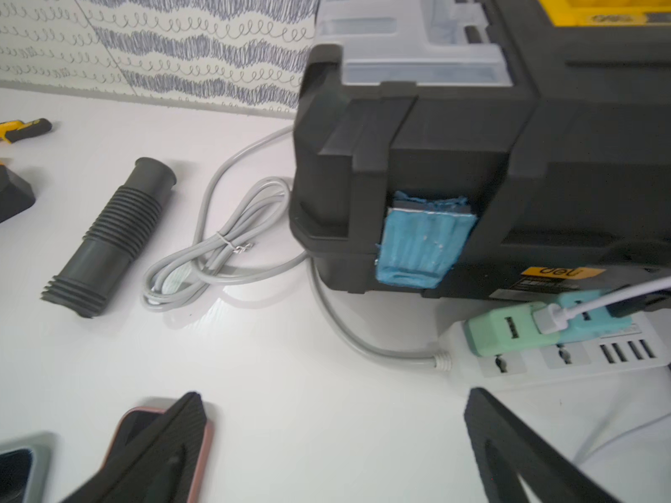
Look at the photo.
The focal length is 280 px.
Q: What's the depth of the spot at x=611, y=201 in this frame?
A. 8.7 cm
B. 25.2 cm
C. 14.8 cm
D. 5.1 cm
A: C
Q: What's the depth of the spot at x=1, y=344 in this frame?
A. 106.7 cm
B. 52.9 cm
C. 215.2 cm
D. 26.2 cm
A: D
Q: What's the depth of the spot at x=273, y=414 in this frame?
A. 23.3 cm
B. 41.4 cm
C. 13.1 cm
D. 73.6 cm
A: A
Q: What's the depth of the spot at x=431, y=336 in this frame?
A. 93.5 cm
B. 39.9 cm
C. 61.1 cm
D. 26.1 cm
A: D
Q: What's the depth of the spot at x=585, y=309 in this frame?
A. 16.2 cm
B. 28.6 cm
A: A
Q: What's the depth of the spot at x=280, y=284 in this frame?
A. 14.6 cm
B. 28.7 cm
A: B
